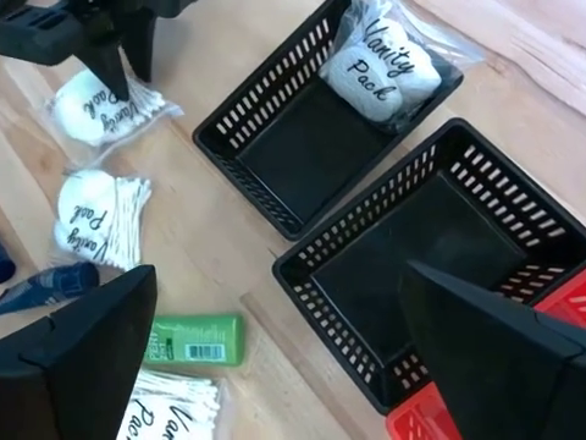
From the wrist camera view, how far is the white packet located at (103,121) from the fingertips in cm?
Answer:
about 30.0 centimeters
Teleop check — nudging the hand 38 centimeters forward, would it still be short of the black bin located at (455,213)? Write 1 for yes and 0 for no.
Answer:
0
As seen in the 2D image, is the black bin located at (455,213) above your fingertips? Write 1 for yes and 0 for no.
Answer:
1
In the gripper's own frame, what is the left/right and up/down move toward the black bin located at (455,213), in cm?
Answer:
13.7 centimeters to the right, then 4.1 centimeters down
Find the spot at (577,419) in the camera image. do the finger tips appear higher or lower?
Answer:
higher
